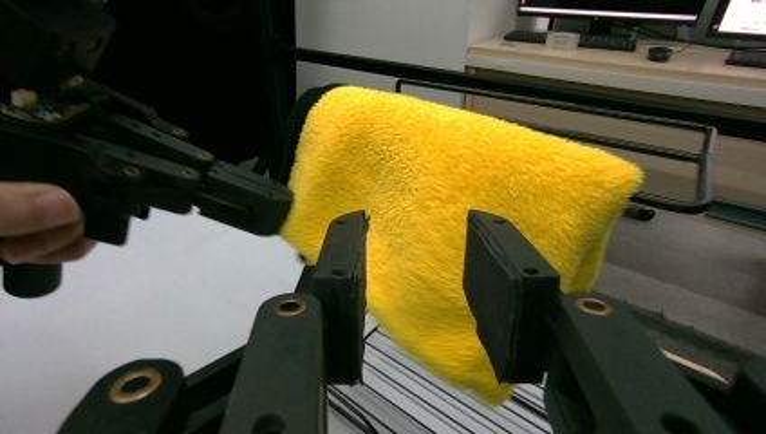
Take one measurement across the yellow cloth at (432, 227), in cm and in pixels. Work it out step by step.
Real size: about 9.0 cm
Edge pixels: (385, 330), (484, 116)
Apparent size = sqrt((484 - 385)^2 + (330 - 116)^2) = 236 px
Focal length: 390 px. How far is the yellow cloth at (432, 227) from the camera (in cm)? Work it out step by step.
Depth = focal length * real size / apparent size = 390 * 9.0 / 236 = 14.9 cm
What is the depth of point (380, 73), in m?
1.229
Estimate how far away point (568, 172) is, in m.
0.125
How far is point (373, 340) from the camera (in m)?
0.412
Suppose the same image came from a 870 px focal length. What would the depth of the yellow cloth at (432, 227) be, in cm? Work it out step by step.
Depth = focal length * real size / apparent size = 870 * 9.0 / 236 = 33.2 cm
